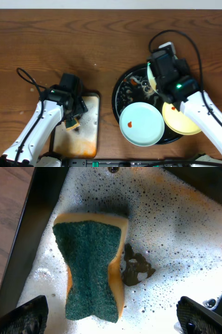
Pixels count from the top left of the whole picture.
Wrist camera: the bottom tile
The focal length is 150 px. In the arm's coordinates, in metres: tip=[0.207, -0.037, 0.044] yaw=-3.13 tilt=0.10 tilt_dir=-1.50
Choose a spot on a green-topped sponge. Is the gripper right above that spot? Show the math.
Green-topped sponge: pixel (90, 271)
Spot straight below the gripper: (111, 283)
Error right in the picture ≈ -0.016 m
Error up in the picture ≈ 0.010 m
Picture right, in the arm's axes = (cos(yaw), sin(yaw)) = (cos(-3.13), sin(-3.13)) = (-1.000, -0.012)
Picture up, in the arm's axes = (-sin(yaw), cos(yaw)) = (0.012, -1.000)
Move = error right · picture right + error up · picture up = -0.016 · (-1.000, -0.012) + 0.010 · (0.012, -1.000) = (0.016, -0.010) m
Target = tip + move = (0.207, -0.037) + (0.016, -0.010) = (0.223, -0.047) m
Length of the move = √(0.016² + (-0.010)²) = 0.019 m
Lined up (within 0.02 m)? 0.019 < 0.02, so yes
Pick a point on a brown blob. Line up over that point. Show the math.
Brown blob: pixel (135, 270)
Spot straight below the gripper: (111, 283)
Error right in the picture ≈ 0.023 m
Error up in the picture ≈ -0.002 m
Picture right, in the arm's axes = (cos(yaw), sin(yaw)) = (cos(-3.13), sin(-3.13)) = (-1.000, -0.012)
Picture up, in the arm's axes = (-sin(yaw), cos(yaw)) = (0.012, -1.000)
Move = error right · picture right + error up · picture up = 0.023 · (-1.000, -0.012) + (-0.002) · (0.012, -1.000) = (-0.023, 0.002) m
Target = tip + move = (0.207, -0.037) + (-0.023, 0.002) = (0.184, -0.035) m
Length of the move = √((-0.023)² + 0.002²) = 0.023 m
Lined up before the move (within 0.02 m)? 0.023 ≥ 0.02, so no
